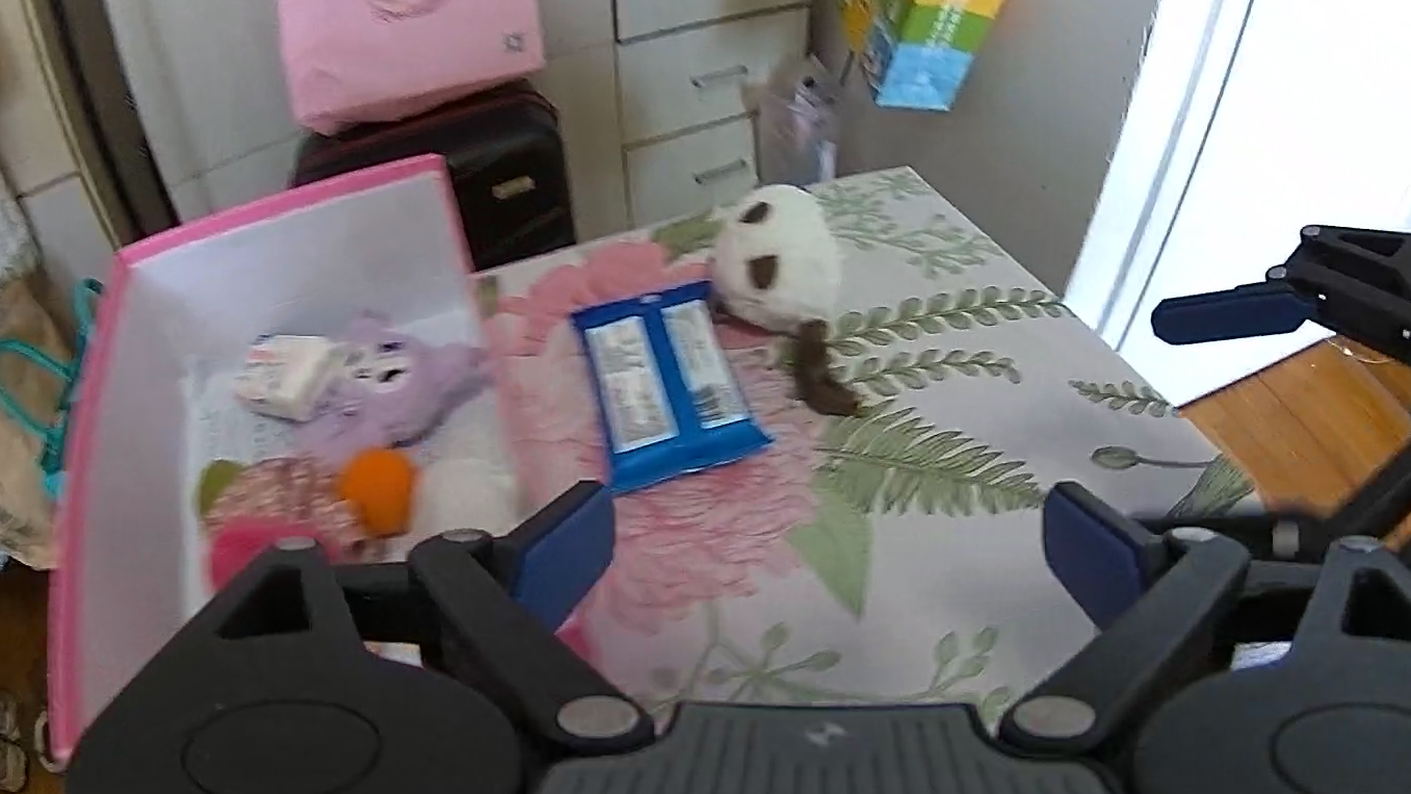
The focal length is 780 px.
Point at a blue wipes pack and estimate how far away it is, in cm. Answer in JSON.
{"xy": [668, 388], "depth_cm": 38.6}
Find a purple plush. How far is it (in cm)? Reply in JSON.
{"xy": [397, 383], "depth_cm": 34.2}
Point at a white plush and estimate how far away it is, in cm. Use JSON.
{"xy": [777, 263], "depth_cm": 41.4}
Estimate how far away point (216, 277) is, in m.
0.33
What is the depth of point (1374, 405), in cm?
136.6
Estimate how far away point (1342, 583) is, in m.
0.07
